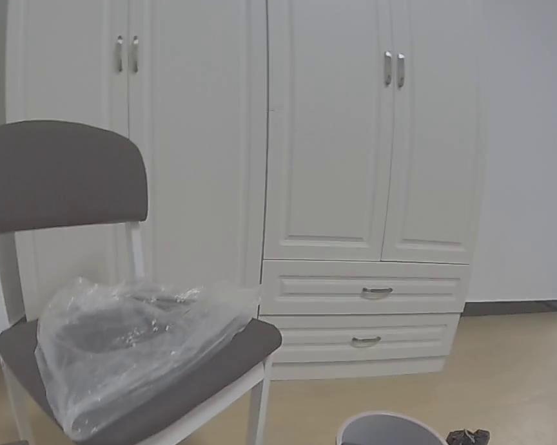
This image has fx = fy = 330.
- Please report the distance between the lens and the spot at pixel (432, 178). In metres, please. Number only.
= 1.128
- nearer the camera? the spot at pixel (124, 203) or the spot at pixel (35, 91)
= spot at pixel (124, 203)
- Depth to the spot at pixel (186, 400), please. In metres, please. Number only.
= 0.337
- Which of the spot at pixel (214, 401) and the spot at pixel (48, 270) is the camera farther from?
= spot at pixel (48, 270)
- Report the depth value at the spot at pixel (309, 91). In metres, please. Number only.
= 0.998
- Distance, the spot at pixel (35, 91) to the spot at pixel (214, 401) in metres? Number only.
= 0.986
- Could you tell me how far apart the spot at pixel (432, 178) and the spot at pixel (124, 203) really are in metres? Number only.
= 0.965
